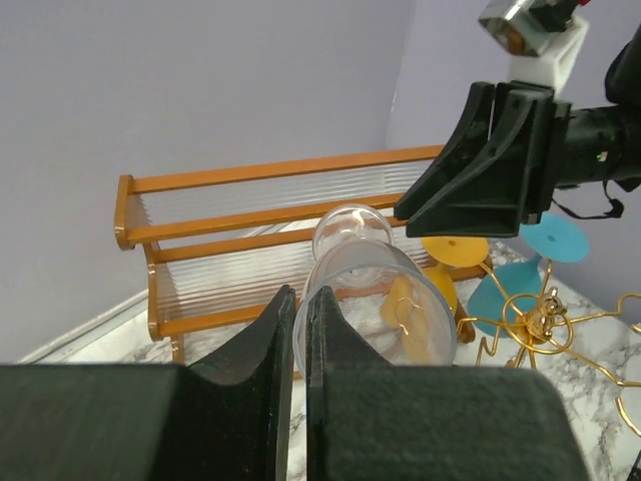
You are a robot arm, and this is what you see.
Answer this for the image: point [423, 397] closer to the camera than point [198, 99]? Answer yes or no.
Answer:
Yes
Which has the larger depth value, point [479, 301] or point [240, 348]?
Answer:
Point [479, 301]
Give me the direct distance from point [240, 348] to point [198, 99]. Measure in centimetres.
Answer:
Approximately 57.5 cm
From where the camera sits, does point [507, 300] lie nearer than point [445, 38]? Answer yes or no.
Answer:
Yes
Estimate the camera's range to point [399, 126]. Measure in centimetres.
Answer:
Approximately 96.9 cm
